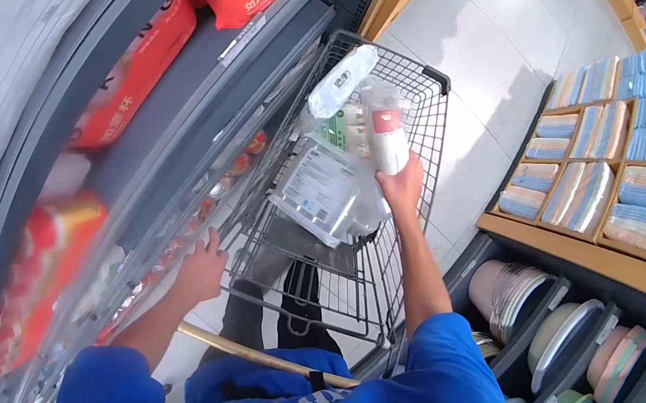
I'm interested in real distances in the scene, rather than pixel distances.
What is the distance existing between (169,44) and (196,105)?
0.365ft

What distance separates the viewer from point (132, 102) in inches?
16.02

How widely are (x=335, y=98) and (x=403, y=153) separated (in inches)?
8.88

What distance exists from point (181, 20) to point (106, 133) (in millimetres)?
216

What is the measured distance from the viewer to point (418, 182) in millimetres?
671

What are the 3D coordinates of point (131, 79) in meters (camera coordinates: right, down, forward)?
(-0.272, -0.179, 0.366)

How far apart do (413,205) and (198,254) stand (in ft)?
1.530

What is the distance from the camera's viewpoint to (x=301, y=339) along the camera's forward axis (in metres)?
0.938

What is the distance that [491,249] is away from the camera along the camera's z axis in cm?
147.7

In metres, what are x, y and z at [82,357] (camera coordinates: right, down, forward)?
(-0.316, 0.230, 0.296)

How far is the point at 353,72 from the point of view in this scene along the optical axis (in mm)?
771

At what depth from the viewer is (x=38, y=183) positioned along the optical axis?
18.7cm

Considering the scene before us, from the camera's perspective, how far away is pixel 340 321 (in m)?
1.222

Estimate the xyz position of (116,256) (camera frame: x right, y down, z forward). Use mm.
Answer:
(-552, 160, 708)

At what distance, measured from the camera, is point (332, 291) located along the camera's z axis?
1.277 meters

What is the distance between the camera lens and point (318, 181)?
2.941 ft

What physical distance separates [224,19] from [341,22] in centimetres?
51.0

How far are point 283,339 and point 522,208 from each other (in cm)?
135.0
